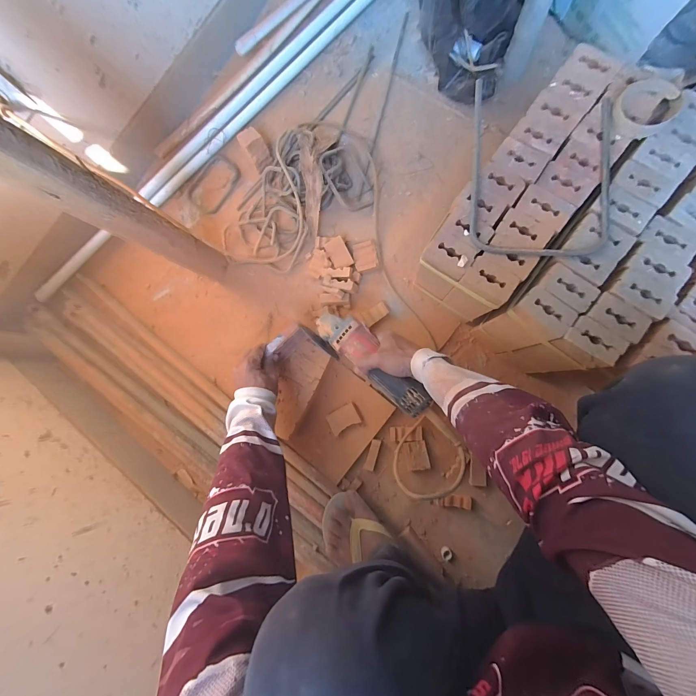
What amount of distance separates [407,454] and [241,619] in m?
0.395

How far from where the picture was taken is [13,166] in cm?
33.2

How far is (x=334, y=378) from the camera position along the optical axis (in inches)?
25.63

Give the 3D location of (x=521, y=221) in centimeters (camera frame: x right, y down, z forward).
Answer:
(22.6, -16.5, 40.7)

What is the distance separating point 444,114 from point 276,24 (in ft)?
1.416

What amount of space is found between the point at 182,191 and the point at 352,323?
0.566 metres

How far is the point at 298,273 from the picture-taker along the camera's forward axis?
67.9cm

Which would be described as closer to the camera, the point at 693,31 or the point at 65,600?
the point at 65,600

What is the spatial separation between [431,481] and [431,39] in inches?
33.49

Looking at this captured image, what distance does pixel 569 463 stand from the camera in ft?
0.933

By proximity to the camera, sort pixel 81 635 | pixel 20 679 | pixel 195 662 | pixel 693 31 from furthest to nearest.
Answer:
1. pixel 693 31
2. pixel 81 635
3. pixel 20 679
4. pixel 195 662

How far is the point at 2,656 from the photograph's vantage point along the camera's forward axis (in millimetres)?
312

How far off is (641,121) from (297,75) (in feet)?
2.223

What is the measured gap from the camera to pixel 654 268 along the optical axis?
15.06 inches

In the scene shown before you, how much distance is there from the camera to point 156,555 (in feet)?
1.652

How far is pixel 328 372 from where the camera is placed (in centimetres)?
65.4

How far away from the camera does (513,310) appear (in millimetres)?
419

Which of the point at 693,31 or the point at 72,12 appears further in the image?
the point at 693,31

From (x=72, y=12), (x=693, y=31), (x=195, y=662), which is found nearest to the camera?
(x=195, y=662)

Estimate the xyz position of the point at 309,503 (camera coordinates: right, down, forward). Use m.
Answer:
(-0.074, 0.299, 0.599)

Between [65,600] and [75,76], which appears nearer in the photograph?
[65,600]

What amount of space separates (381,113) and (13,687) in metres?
0.998

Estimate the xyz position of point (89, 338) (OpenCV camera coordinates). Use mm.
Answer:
(-563, -22, 681)
